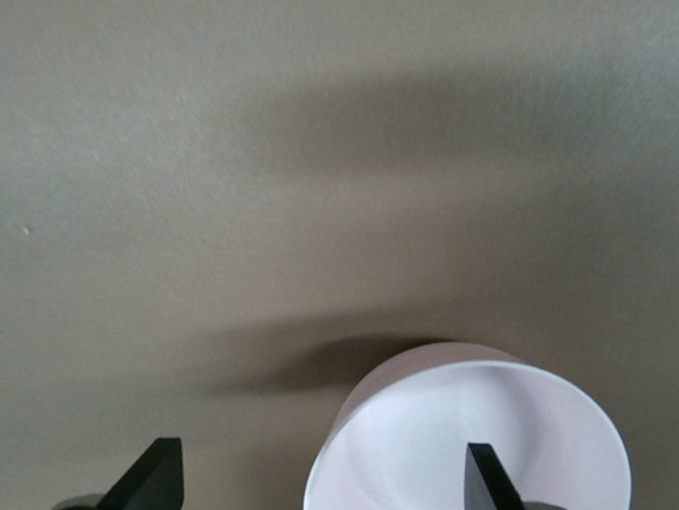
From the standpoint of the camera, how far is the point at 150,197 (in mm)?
191

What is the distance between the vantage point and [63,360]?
20.4 cm

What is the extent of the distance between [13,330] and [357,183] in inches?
5.81

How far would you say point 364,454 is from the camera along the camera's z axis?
0.213 meters

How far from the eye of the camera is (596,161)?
19.0 centimetres

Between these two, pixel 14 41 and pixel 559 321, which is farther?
pixel 559 321

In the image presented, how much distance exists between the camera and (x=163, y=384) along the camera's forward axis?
0.677 ft

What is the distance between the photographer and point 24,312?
200mm

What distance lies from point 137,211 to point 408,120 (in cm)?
10.6

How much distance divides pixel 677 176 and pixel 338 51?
0.137 m

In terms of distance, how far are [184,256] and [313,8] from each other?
0.330ft

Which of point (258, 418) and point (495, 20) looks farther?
point (258, 418)

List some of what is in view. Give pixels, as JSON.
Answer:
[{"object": "pink bowl", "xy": [456, 466]}]

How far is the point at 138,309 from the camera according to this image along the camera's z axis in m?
0.200

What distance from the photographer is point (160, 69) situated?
0.597ft

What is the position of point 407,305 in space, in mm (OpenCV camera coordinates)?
(27, 20, 201)

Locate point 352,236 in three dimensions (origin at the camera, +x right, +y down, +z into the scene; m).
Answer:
(0.005, -0.007, 0.195)
